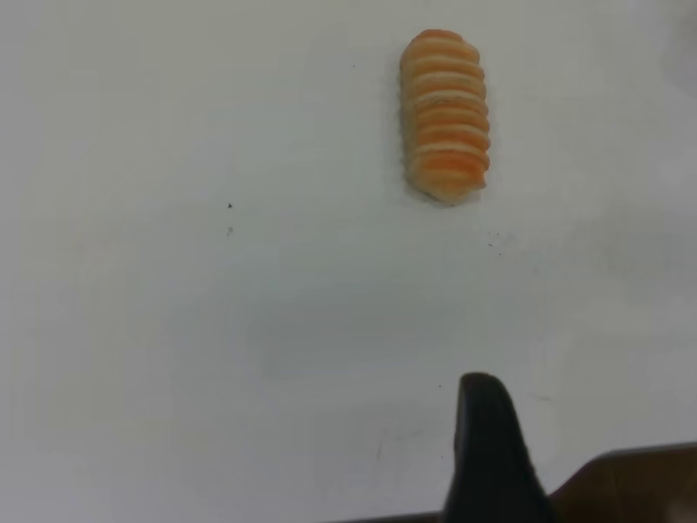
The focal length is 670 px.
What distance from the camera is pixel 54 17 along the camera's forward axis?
0.579 metres

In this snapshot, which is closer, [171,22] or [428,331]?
[428,331]

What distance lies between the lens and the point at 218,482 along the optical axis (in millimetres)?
406

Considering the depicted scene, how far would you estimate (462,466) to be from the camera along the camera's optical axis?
0.316 feet

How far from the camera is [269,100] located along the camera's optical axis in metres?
0.537

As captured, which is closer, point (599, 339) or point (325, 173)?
point (599, 339)

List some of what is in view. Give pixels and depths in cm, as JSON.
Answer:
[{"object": "long bread", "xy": [445, 114], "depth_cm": 47.5}, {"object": "bare table", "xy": [218, 327], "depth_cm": 45.1}]

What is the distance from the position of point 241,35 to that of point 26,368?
12.45 inches

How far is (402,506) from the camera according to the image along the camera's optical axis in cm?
39.7

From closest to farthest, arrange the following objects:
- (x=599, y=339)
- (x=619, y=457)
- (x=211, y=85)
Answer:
(x=619, y=457)
(x=599, y=339)
(x=211, y=85)

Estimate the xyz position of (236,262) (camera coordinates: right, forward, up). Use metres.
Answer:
(-0.084, 0.473, 0.005)

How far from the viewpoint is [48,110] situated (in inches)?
21.08

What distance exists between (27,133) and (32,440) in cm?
24.4

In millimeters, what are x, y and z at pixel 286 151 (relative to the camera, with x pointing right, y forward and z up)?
(-53, 514, 91)

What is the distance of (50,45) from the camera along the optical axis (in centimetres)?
56.6

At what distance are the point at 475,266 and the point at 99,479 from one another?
27.8 cm

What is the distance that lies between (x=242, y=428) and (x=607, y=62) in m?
0.404

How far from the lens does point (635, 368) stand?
43.0 centimetres
